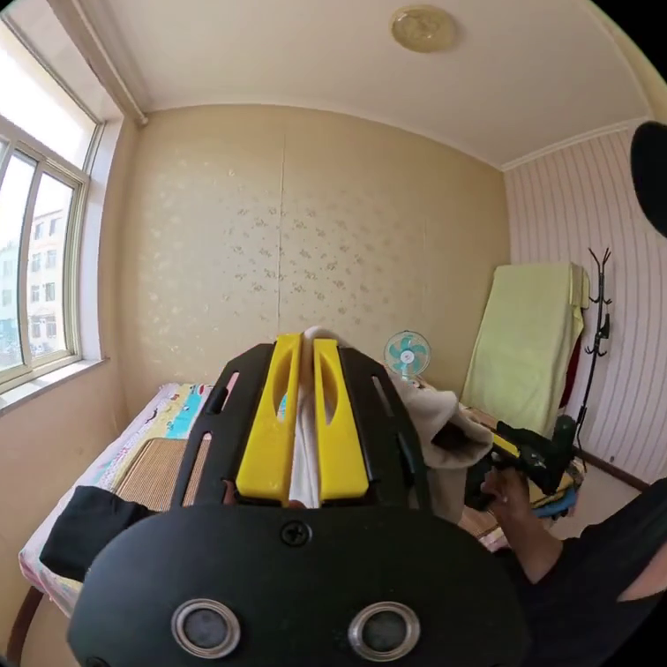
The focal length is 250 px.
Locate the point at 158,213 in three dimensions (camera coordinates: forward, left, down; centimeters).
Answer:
(156.2, 139.4, -99.1)

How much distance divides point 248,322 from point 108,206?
4.830 ft

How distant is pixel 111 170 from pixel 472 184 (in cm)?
343.9

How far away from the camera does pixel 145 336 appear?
1664 millimetres

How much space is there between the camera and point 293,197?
6.103ft

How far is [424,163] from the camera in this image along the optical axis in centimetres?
212.2

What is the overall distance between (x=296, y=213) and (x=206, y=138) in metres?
1.101

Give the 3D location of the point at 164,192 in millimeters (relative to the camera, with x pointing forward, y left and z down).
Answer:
(1547, 1353, -1177)

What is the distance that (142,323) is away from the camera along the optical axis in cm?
164.6

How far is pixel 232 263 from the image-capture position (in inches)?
71.06

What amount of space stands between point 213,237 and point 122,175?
100.9 centimetres

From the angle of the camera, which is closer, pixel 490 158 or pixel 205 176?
pixel 205 176

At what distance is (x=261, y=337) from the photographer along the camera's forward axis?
6.198ft

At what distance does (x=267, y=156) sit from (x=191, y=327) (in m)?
1.578

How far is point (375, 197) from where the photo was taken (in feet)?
6.675

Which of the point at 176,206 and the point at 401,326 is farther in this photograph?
the point at 401,326

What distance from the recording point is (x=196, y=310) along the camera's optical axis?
69.61 inches

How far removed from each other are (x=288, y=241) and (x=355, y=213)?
64.6 centimetres

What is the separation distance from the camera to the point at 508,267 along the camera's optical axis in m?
2.262

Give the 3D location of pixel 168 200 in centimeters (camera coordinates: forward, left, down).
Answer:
(157.3, 131.0, -110.2)
